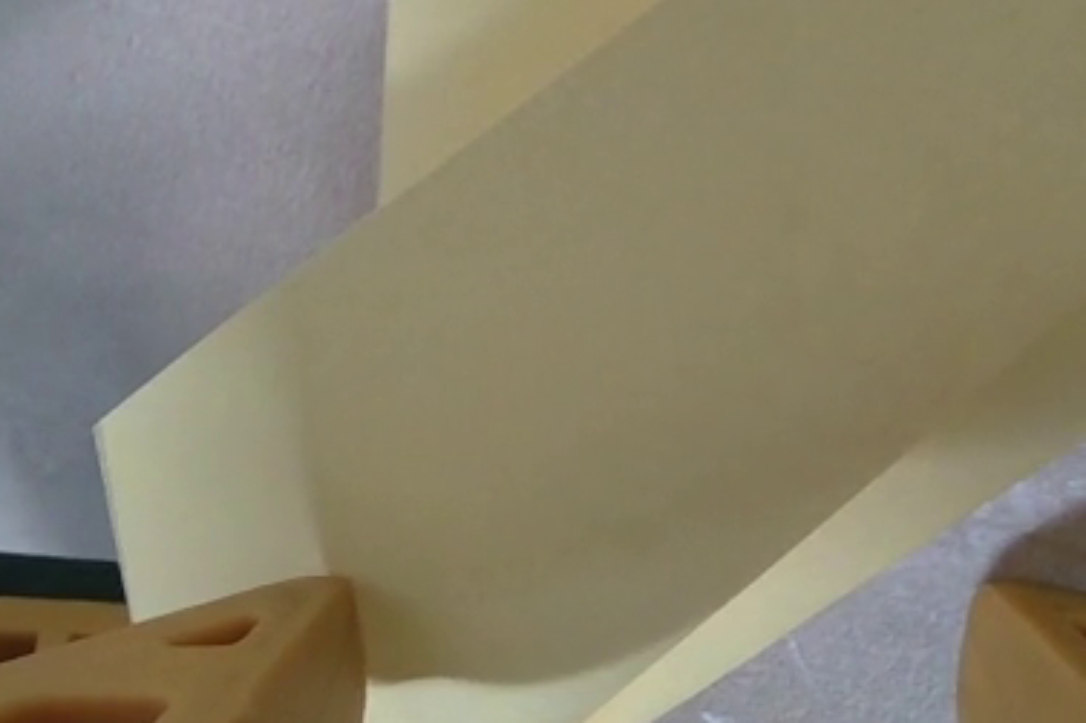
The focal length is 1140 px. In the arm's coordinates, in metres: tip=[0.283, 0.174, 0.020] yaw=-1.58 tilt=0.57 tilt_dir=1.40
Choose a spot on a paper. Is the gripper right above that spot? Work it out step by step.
Paper: at (617, 352)
Where the gripper would land: (672, 626)
Offset right in the picture ≈ 0.000 m
Offset up in the picture ≈ 0.029 m
Picture right, in the arm's axes = (cos(yaw), sin(yaw)) = (cos(-1.58), sin(-1.58)) = (-0.009, -1.000)
Picture up, in the arm's axes = (-sin(yaw), cos(yaw)) = (1.000, -0.009)
Move = offset right × picture right + offset up × picture up = 0.000 × (-0.009, -1.000) + 0.029 × (1.000, -0.009) = (0.029, 0.000) m
Goal = tip + move = (0.283, 0.174) + (0.029, 0.000) = (0.312, 0.174) m
Distance to move = √(0.029² + 0.000²) = 0.029 m
Lined up (within 0.02 m)? 0.029 ≥ 0.02, so no
